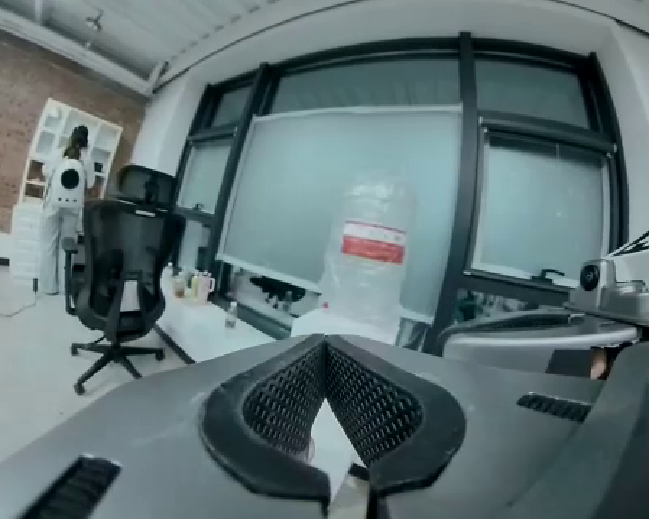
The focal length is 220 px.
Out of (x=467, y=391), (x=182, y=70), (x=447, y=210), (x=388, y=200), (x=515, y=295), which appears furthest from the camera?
(x=182, y=70)

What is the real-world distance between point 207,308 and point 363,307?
1.40 m

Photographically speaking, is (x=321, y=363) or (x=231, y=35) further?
(x=231, y=35)

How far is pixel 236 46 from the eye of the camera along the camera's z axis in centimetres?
130.6

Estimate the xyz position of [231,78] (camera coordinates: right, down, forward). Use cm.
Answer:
(-101.8, -194.3, 177.7)

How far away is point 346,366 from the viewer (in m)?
0.09

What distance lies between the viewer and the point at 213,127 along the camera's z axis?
174.4 cm

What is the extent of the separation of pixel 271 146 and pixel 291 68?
2.672 feet

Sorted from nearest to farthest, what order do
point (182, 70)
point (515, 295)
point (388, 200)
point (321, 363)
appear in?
point (321, 363) < point (388, 200) < point (515, 295) < point (182, 70)

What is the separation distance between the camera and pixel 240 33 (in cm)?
123.3

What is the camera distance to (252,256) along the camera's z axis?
157.7 centimetres

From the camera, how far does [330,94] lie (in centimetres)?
136.3

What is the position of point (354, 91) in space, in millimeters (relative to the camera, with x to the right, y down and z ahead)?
(225, -1186, 1273)

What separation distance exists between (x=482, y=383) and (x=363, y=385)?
4.2 centimetres

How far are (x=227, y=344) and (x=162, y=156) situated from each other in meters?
2.00

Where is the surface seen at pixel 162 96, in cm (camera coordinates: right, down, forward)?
(-210.2, -203.4, 192.1)

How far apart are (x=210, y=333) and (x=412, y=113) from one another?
1834 millimetres

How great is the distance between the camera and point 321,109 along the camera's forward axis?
1331mm

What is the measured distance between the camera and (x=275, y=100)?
160.4 centimetres

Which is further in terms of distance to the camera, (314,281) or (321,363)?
(314,281)

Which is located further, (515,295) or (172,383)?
(515,295)

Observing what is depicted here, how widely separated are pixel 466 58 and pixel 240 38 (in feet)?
5.94

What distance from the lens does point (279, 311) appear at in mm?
1588
